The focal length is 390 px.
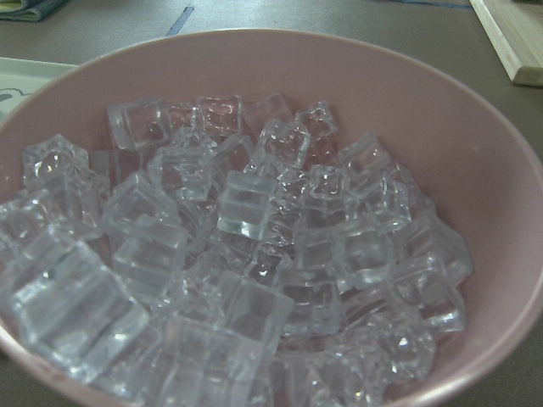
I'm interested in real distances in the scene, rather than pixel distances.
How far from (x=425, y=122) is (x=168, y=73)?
0.13 metres

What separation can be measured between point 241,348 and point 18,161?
107 millimetres

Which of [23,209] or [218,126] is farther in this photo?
[218,126]

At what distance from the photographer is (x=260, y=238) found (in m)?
0.17

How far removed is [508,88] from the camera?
0.36 metres

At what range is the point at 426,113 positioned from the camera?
0.648ft

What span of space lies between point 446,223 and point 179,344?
13.2 cm

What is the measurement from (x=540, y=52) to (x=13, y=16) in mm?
545

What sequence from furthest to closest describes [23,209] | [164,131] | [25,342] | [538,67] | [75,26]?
[75,26] → [538,67] → [164,131] → [23,209] → [25,342]

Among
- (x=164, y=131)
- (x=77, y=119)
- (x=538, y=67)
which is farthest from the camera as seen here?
(x=538, y=67)

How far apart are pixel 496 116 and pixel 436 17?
364 millimetres

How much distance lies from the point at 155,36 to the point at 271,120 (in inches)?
10.62

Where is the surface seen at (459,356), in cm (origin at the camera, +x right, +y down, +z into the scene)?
(6.1, 4.9, 12.8)

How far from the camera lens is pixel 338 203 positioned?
18.2cm

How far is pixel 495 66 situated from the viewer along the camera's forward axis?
39.0cm

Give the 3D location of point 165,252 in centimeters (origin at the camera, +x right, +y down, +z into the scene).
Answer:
(-4.2, 1.8, 15.4)

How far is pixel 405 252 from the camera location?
0.17m

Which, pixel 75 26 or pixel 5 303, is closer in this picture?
pixel 5 303

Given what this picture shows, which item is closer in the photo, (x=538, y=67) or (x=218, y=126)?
(x=218, y=126)

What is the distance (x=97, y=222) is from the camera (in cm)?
15.1

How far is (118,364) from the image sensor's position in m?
0.10

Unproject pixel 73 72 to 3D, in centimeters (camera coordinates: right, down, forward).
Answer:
(-8.6, -5.8, 17.0)

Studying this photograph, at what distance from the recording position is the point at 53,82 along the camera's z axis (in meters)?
0.16
